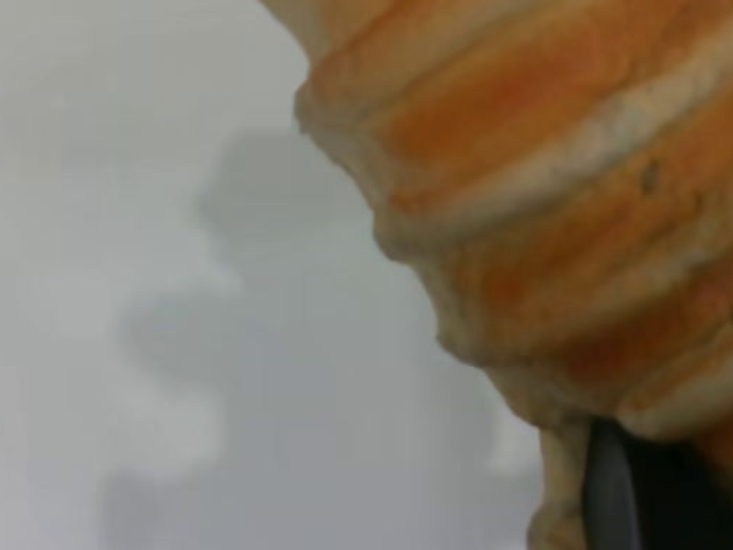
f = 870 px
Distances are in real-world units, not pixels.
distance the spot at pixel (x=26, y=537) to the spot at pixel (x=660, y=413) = 26.0 centimetres
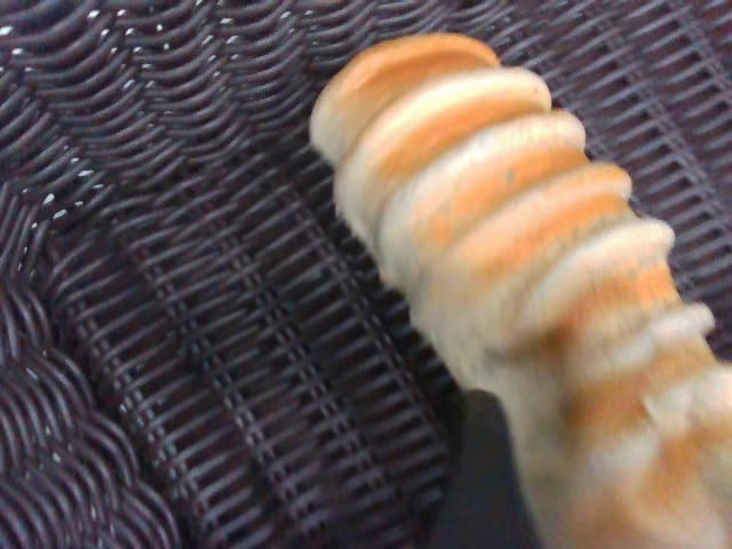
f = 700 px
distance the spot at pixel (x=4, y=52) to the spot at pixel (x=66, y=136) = 3.4 centimetres
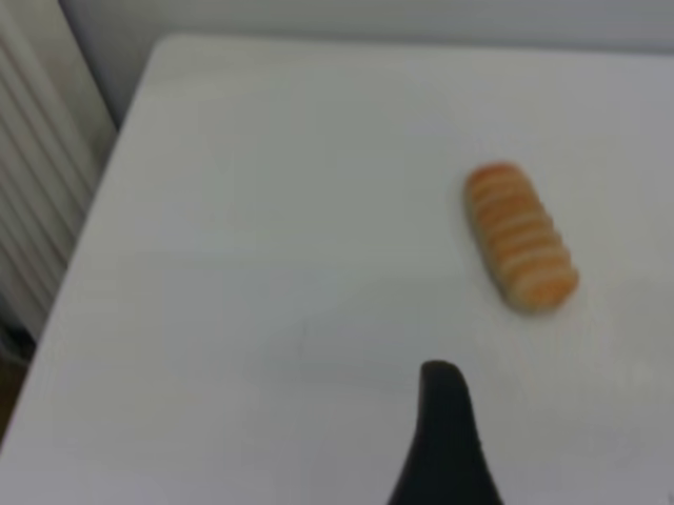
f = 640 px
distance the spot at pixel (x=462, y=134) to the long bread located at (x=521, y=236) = 16.9 centimetres
